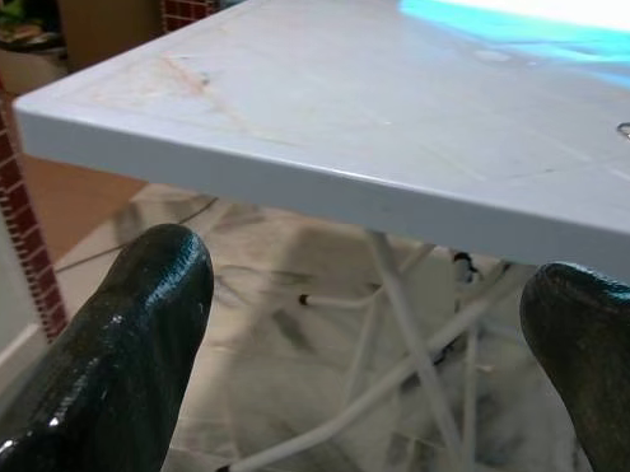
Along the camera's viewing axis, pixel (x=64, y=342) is 6.7cm out.
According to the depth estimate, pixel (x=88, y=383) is 6.1cm from the camera.
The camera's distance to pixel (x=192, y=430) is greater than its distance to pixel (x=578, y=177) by 63.9cm.
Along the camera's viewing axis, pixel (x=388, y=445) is 101.4cm out.
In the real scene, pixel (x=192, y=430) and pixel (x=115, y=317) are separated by 104.2cm, point to point.
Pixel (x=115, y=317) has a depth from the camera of 7.1cm.
